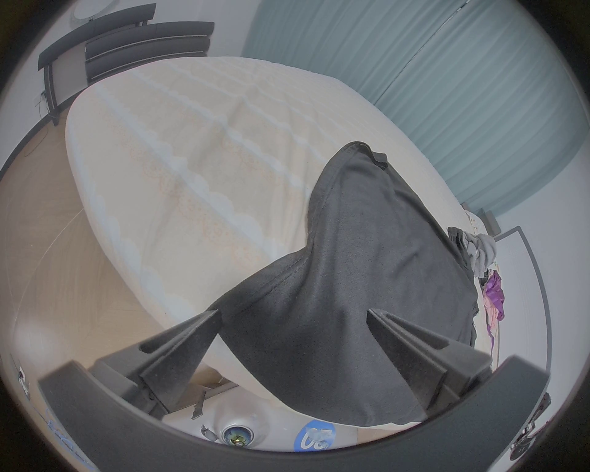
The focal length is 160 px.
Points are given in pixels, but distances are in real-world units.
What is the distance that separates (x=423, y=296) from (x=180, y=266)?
267 mm

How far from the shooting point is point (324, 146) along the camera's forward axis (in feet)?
0.710

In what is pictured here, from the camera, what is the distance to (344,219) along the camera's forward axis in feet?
0.518

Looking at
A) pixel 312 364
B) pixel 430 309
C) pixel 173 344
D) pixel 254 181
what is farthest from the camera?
pixel 430 309

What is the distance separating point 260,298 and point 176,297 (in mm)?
55

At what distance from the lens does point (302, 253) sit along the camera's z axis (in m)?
0.122

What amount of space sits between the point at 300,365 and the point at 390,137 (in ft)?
2.332

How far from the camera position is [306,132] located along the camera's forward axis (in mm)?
213

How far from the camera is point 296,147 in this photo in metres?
0.186

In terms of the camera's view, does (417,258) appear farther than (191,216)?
Yes

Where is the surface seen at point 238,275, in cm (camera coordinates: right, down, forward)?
(-3.7, 2.7, 10.3)

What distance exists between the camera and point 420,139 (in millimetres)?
1041

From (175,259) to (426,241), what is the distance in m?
0.345

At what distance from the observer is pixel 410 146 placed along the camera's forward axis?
0.665 m

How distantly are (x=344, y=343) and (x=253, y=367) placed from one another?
0.067 meters

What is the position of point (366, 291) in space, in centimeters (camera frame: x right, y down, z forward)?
(6.3, 4.9, 12.9)

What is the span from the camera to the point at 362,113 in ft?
1.572

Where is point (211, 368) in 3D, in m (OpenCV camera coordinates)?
(-0.055, 0.089, 0.080)

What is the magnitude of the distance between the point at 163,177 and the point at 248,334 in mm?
135

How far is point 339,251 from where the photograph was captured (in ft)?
0.446

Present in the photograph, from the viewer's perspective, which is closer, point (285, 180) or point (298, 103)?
point (285, 180)

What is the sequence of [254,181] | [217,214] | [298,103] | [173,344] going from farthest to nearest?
[298,103] > [254,181] > [217,214] > [173,344]

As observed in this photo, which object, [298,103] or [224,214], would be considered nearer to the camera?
[224,214]
